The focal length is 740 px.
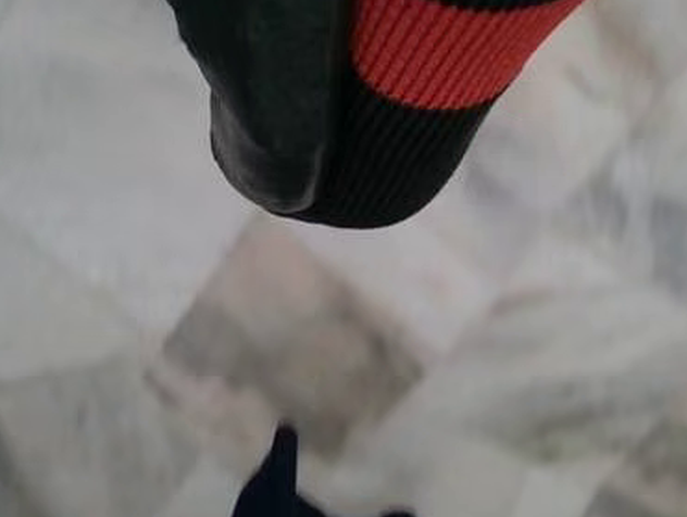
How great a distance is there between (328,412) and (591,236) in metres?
0.395

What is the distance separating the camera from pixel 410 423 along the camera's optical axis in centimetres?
98.4

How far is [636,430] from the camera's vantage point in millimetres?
1002

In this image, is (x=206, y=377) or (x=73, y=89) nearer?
(x=73, y=89)

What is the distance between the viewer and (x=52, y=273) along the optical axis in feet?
2.773

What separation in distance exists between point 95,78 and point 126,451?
1.718 ft

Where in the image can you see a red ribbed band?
[445, 26]

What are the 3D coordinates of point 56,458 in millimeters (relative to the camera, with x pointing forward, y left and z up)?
(1004, 395, -275)

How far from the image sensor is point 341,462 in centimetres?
102.3

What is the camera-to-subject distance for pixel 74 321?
0.880 metres

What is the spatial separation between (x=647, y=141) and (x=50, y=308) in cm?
69.7

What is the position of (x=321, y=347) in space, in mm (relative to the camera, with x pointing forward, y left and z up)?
(909, 29, -109)

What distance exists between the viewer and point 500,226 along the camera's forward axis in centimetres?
82.7

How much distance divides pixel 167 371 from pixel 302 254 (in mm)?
243

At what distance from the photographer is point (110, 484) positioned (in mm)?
1036

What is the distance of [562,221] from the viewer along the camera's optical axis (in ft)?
2.713

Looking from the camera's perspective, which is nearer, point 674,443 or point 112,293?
point 112,293
